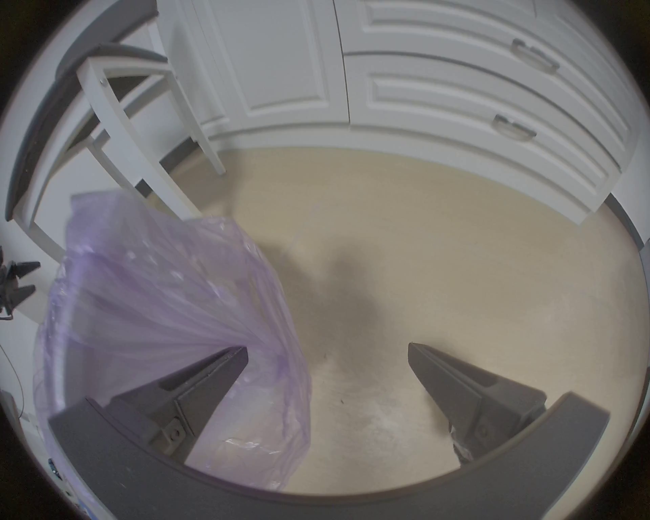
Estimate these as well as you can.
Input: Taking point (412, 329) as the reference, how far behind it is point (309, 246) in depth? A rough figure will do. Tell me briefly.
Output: Depth difference is 0.10 m.
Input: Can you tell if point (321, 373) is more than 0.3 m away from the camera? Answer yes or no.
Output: No.
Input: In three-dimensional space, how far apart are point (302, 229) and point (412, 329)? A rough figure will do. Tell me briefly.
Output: Just about 0.26 m.
